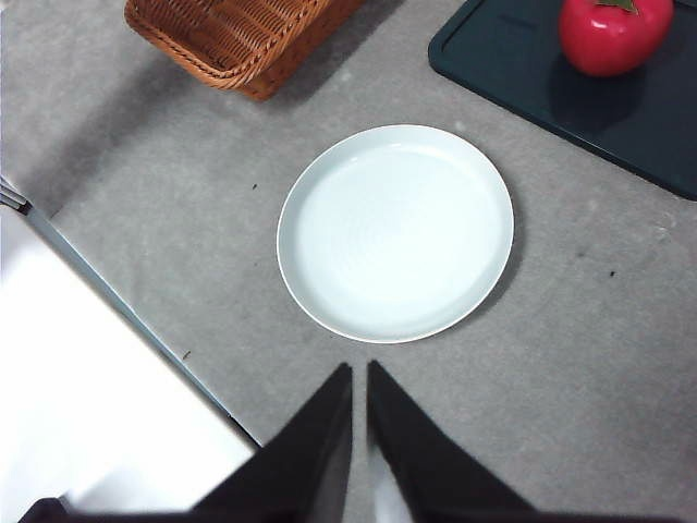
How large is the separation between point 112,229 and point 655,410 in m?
0.465

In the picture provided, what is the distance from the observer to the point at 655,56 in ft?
1.297

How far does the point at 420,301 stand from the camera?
368 mm

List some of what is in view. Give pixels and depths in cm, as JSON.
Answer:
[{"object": "grey plate", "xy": [327, 294], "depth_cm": 38.7}]

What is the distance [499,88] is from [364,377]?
10.43 inches

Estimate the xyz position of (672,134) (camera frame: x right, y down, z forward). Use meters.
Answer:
(0.235, -0.094, 0.368)

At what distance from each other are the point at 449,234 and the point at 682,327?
0.545 feet

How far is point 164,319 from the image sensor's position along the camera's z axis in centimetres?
41.9

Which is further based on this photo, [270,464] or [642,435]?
[642,435]

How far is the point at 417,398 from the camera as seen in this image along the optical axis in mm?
348

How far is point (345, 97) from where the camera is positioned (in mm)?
459

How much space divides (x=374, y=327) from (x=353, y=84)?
237mm

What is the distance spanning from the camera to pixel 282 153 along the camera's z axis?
454 millimetres

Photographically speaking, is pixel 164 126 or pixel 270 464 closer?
pixel 270 464

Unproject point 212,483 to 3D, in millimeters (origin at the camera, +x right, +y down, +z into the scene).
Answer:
(-105, 163, 360)

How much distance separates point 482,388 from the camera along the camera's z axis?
340mm

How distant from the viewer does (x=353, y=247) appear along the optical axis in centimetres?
39.8

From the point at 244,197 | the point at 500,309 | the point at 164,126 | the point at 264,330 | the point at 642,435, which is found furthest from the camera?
the point at 164,126
